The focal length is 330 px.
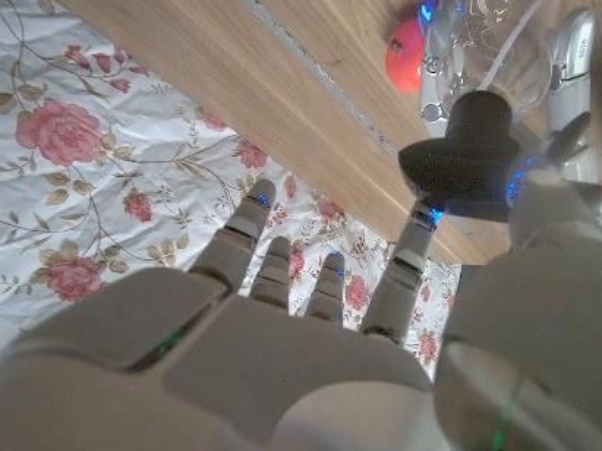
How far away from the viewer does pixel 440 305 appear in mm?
944

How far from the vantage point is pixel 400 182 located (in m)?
0.581

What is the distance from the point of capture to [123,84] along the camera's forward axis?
1.753 ft

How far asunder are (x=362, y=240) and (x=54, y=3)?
0.626m

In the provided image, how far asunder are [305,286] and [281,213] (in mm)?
144

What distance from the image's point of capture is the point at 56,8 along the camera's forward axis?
0.496m

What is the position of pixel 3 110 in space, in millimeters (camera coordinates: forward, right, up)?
(462, -338, 122)

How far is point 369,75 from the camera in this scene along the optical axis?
15.30 inches

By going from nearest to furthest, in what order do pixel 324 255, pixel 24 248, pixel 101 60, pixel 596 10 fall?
pixel 596 10, pixel 24 248, pixel 101 60, pixel 324 255

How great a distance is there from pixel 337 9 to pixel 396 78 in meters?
0.088

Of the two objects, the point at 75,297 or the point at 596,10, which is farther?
the point at 75,297

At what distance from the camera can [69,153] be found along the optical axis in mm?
497

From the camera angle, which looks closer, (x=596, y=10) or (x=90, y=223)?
(x=596, y=10)

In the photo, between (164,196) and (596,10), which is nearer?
(596,10)

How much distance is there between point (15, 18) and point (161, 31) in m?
0.163

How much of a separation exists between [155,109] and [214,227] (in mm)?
186

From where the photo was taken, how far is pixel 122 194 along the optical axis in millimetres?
532

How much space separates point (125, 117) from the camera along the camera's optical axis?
1.758 ft

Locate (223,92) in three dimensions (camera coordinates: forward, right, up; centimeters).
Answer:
(53.5, -11.1, 18.4)

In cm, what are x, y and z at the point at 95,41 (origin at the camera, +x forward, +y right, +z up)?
(51.9, -27.1, 23.0)

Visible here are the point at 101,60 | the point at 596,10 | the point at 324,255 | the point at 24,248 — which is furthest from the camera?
the point at 324,255

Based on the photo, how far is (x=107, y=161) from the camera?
1.724 ft

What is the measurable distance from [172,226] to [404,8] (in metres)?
0.432
